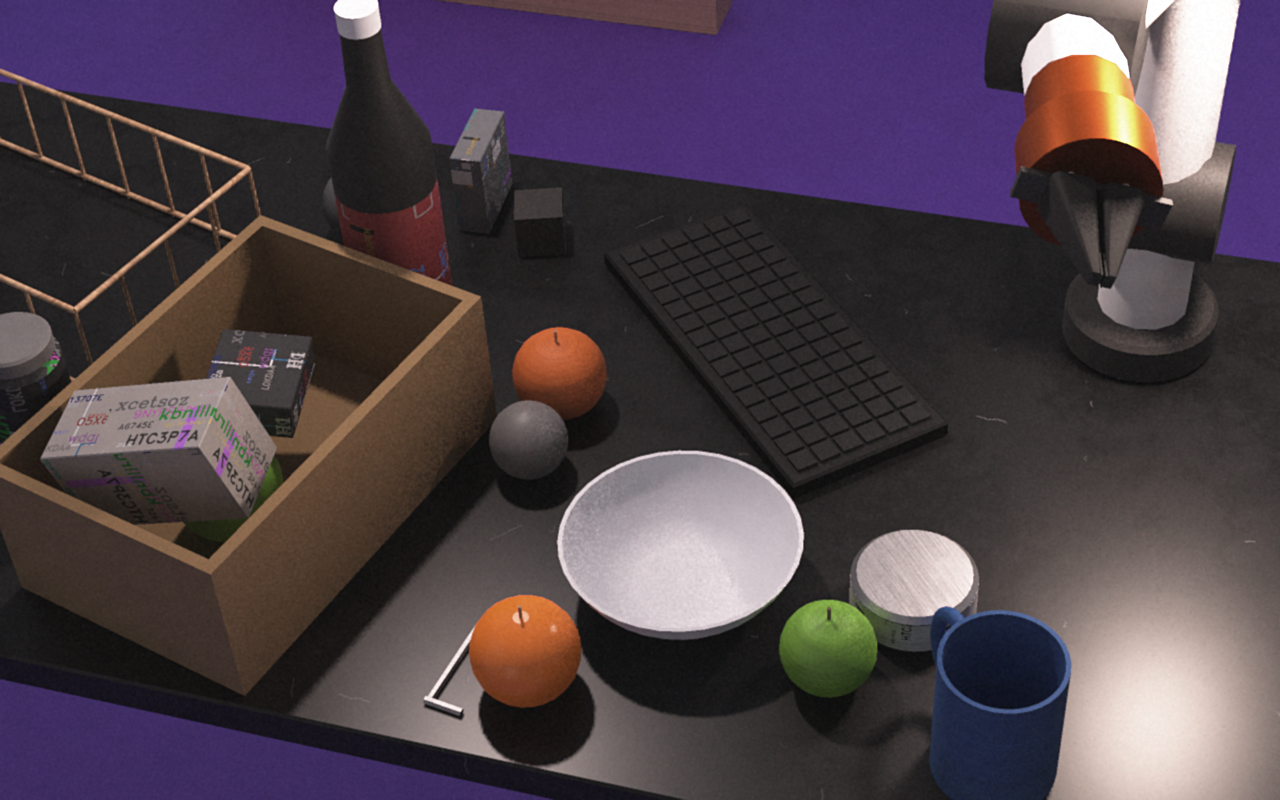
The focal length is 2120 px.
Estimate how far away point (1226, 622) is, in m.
1.41
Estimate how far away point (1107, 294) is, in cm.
157.3
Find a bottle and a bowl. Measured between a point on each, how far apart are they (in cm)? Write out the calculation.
Bottle: pixel (383, 157), depth ≈ 150.2 cm
Bowl: pixel (680, 543), depth ≈ 147.9 cm
Difference in the image plane ≈ 34.3 cm
Depth difference = 150.2 − 147.9 = 2.3 cm
Distance = √(difference in the image plane² + depth difference²) = √(34.3² + 2.3²) = 34.4 cm
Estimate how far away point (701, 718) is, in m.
1.37
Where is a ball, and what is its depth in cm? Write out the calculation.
Location: (528, 440)
Edges: (493, 457), (563, 422)
Span in the image = √((563 − 493)² + (457 − 422)²) = 78 px
Actual span ≈ 5.5 cm
Distance = focal length × actual span / span in the image = 2120 × 5.5 / 78 = 149.5 cm
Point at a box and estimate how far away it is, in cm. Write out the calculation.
Location: (162, 451)
Edges: (40, 459), (275, 445)
Span in the image = √((275 − 40)² + (459 − 445)²) = 235 px
Actual span ≈ 15.2 cm
Distance = focal length × actual span / span in the image = 2120 × 15.2 / 235 = 137.1 cm
